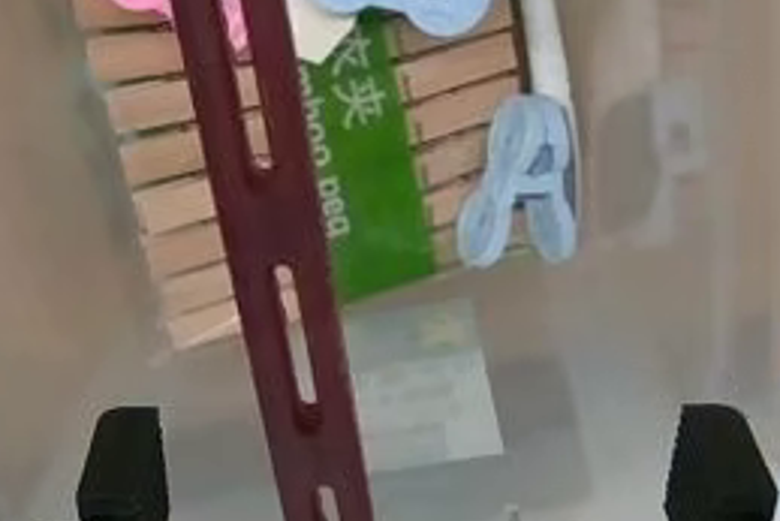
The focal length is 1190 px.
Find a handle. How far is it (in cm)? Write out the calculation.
Position in the image: (275, 245)
Edges: (205, 155), (305, 133)
Apparent size = sqrt((305 - 205)**2 + (155 - 133)**2) = 102 px
Real size ~ 1.7 cm
Distance from the camera = focal length * real size / apparent size = 1190 * 1.7 / 102 = 19.8 cm
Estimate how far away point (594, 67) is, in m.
0.36
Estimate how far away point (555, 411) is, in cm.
32.7
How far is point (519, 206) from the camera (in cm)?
36.6
